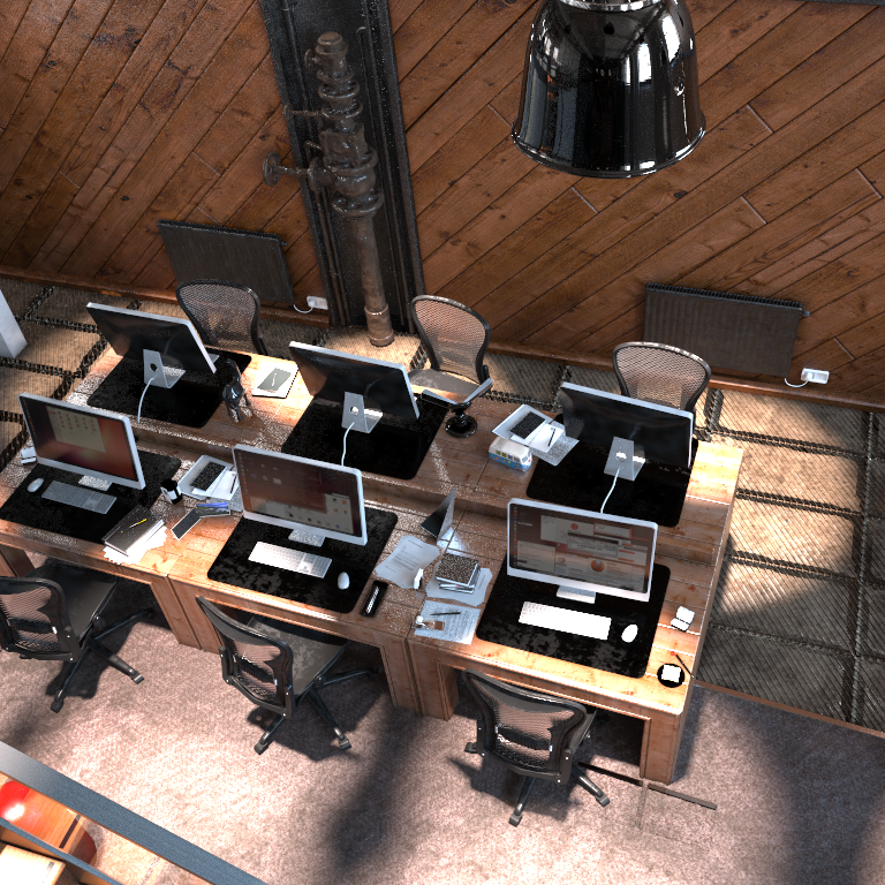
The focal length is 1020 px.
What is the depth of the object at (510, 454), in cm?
581.7
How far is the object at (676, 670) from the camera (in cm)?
481.0
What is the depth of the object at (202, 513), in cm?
564.5
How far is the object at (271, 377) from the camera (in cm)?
642.7
